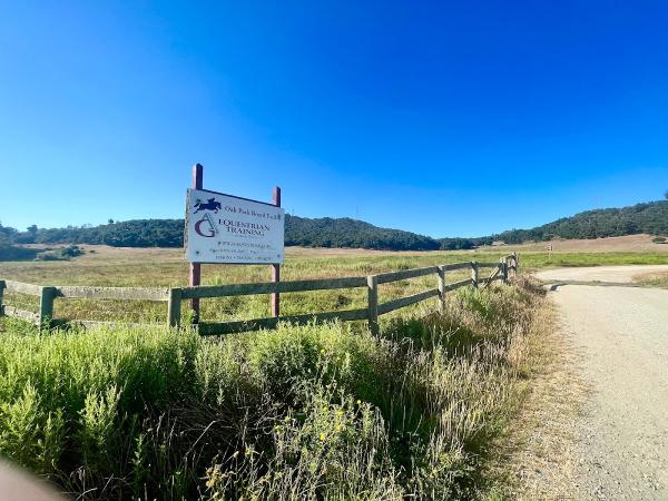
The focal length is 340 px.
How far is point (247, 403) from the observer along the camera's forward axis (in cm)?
315

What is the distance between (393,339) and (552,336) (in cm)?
447

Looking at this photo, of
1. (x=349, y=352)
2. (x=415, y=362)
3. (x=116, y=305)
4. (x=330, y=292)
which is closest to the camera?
(x=349, y=352)

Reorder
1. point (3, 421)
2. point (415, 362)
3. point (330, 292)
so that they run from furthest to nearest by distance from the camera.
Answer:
point (330, 292) → point (415, 362) → point (3, 421)

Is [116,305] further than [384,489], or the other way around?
[116,305]

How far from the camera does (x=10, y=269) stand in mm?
41125

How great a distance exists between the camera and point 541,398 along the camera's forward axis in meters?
4.47

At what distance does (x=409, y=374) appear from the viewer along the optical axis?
4.20 meters

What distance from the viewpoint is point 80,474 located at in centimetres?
204

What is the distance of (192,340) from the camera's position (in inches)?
144

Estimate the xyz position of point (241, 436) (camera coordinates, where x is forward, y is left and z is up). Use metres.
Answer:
(2.86, 0.77, -1.55)

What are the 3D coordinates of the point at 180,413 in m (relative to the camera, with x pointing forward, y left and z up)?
(2.81, 1.25, -1.33)

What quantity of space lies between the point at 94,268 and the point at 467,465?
157ft

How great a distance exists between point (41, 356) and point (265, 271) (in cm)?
2865

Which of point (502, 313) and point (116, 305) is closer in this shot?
point (502, 313)

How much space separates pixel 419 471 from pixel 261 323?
280 centimetres

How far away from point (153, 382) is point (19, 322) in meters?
4.49

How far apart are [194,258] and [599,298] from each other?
53.0 ft

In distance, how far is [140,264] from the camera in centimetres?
4991

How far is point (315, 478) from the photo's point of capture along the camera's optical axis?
2.40 meters

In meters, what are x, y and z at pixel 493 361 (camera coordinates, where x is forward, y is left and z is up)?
(5.22, -2.42, -1.68)

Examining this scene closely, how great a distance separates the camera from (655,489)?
2.78 m

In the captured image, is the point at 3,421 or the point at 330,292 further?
the point at 330,292
